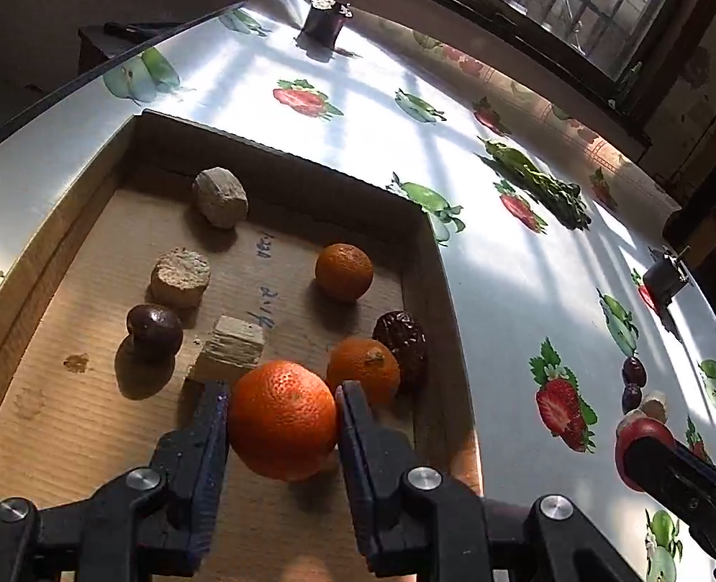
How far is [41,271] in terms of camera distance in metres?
0.158

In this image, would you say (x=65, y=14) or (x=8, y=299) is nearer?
(x=8, y=299)

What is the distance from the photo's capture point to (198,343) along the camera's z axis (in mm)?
196

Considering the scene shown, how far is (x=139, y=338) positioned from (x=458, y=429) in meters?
0.150

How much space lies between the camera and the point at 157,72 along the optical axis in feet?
1.045

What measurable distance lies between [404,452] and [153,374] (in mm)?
129

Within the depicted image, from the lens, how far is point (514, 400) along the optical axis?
0.278m

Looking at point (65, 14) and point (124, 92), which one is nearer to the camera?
point (124, 92)

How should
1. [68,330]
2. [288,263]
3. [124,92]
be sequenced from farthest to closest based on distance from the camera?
1. [124,92]
2. [288,263]
3. [68,330]

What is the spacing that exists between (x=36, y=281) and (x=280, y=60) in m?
0.422

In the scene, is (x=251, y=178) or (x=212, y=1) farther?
(x=212, y=1)

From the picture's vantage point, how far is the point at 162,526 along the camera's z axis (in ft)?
0.214

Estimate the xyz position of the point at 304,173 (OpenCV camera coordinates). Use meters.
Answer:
(-0.033, -0.075, 0.274)

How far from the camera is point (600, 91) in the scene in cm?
127.0

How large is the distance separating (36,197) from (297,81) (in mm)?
333

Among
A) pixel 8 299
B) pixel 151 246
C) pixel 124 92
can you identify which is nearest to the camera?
pixel 8 299

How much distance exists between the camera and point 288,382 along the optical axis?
0.362 ft

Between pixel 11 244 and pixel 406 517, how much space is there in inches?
8.74

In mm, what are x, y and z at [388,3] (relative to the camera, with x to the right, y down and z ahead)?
(122, -835, 1103)

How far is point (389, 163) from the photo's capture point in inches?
15.90

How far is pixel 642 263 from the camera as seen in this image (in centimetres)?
62.2

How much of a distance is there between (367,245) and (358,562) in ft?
0.661

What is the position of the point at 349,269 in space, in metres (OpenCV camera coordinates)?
(-0.005, -0.012, 0.242)
